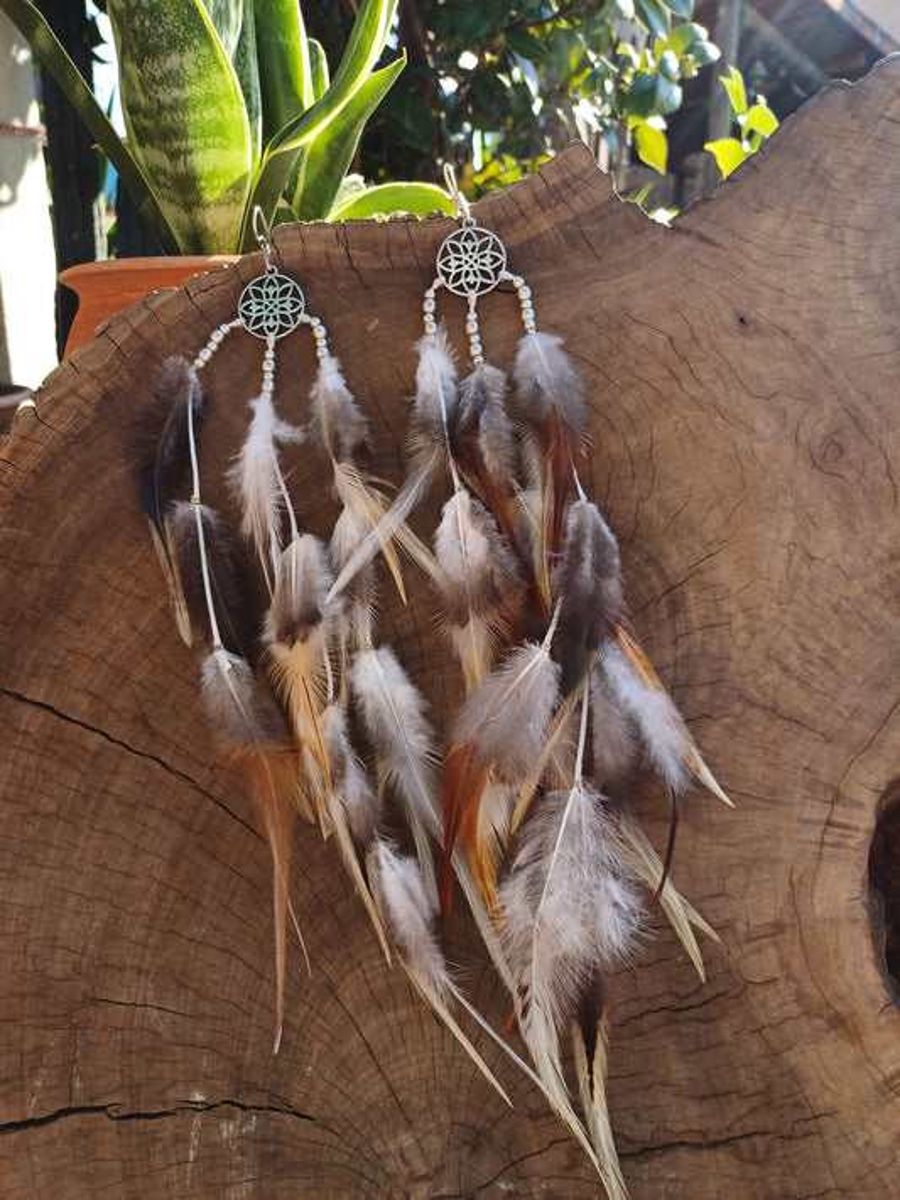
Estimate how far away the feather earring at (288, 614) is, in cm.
27.8
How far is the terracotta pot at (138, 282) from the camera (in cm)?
34.6
